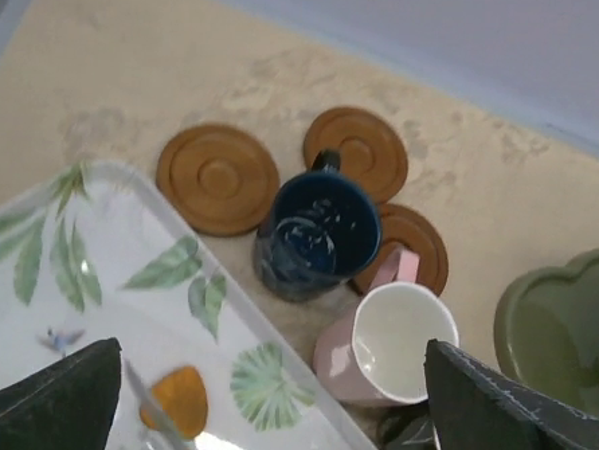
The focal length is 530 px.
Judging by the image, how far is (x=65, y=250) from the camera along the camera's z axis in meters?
0.41

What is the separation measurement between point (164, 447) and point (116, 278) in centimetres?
13.5

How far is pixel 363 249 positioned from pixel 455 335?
99 mm

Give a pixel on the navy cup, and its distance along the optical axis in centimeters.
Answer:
[318, 233], 45.5 centimeters

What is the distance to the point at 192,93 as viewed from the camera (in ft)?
1.66

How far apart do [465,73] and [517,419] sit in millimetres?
594

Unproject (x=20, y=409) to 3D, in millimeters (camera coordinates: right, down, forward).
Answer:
(-50, 33, 92)

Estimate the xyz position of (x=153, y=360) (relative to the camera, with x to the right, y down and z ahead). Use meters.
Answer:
(-0.112, 0.104, 0.396)

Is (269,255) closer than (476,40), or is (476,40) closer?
(269,255)

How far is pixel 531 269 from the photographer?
0.55 m

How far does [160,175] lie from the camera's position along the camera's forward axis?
17.79 inches

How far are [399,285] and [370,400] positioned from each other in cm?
8.5

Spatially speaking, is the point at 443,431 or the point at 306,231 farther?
the point at 306,231

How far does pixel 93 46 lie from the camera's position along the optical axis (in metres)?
0.49

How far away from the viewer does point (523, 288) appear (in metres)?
0.52

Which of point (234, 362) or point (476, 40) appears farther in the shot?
point (476, 40)

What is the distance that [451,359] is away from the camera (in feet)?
0.40

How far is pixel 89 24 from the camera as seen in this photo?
50.1 centimetres
